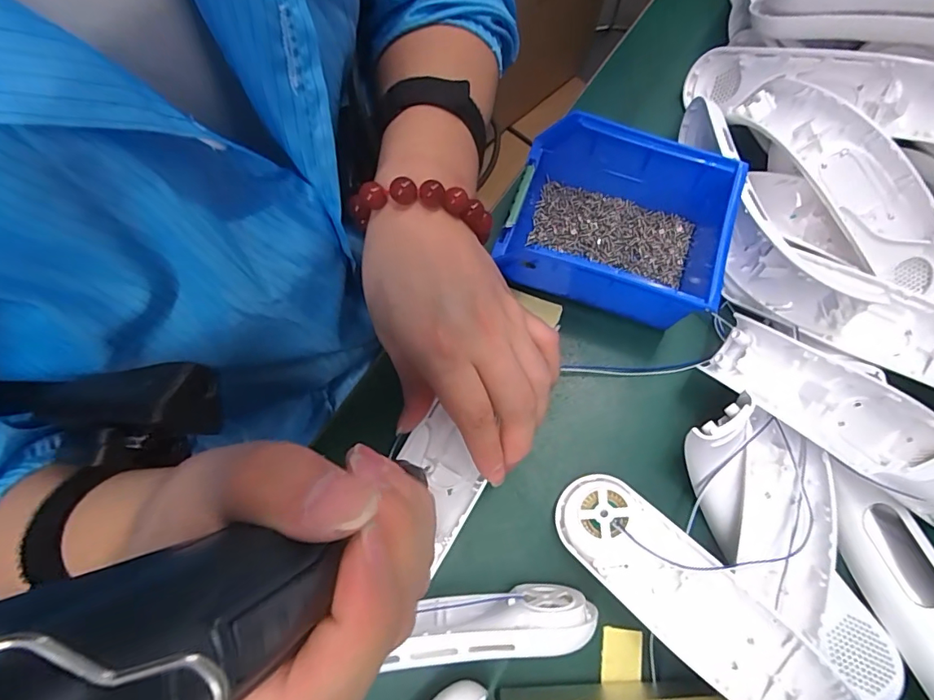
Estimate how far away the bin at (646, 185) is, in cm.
33.8
